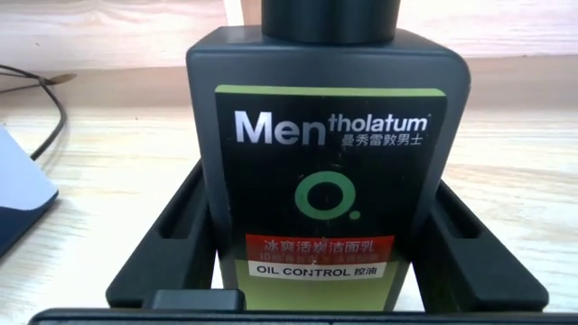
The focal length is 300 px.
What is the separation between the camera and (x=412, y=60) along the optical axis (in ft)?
0.20

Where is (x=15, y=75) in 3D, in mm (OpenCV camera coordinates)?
(-472, -153, 502)

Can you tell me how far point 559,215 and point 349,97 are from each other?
204 mm

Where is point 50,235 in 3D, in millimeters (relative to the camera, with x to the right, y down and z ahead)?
(-176, 52, 214)

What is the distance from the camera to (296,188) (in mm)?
77

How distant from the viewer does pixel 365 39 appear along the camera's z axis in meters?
0.07

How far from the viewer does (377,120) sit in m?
0.07

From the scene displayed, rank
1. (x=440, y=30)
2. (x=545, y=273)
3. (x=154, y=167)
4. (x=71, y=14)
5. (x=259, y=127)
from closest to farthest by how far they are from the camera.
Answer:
1. (x=259, y=127)
2. (x=545, y=273)
3. (x=154, y=167)
4. (x=440, y=30)
5. (x=71, y=14)

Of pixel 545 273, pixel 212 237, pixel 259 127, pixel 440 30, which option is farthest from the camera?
pixel 440 30

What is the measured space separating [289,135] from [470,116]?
0.28 meters

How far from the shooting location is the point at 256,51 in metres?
0.06

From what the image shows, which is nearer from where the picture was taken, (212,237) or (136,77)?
(212,237)

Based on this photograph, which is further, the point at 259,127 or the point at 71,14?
the point at 71,14

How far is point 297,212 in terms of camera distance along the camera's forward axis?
81 mm

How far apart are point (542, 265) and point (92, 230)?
0.29m

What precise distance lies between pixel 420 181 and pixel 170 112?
0.34m

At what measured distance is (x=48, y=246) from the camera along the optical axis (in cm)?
20.6

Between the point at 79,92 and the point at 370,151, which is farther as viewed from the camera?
the point at 79,92

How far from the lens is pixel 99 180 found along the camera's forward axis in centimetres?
26.2

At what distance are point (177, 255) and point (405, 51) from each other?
7.2 cm

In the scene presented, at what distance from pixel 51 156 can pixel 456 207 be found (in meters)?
0.36

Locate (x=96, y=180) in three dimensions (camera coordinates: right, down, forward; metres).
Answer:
(-0.173, 0.015, 0.262)

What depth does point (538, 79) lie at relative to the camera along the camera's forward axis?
322 millimetres
